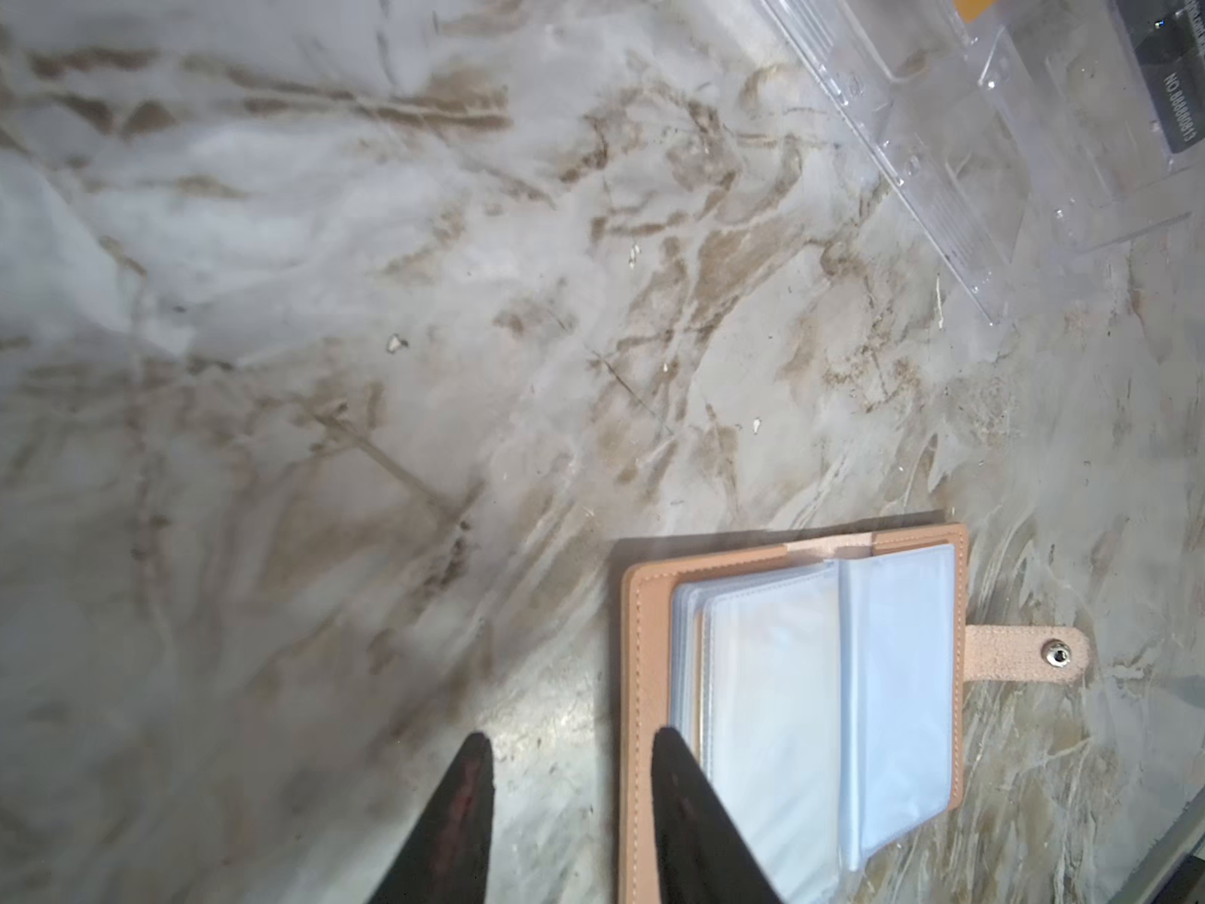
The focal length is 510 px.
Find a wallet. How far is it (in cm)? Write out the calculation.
Position in the image: (864, 664)
Endpoints: (830, 536), (863, 863)
Apparent size = sqrt((863 - 830)^2 + (863 - 536)^2) = 329 px
True size: about 9.9 cm
Distance from the camera = focal length * true size / apparent size = 510 * 9.9 / 329 = 15.3 cm
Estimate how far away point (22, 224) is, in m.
0.08
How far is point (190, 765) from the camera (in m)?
0.09
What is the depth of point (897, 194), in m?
0.18
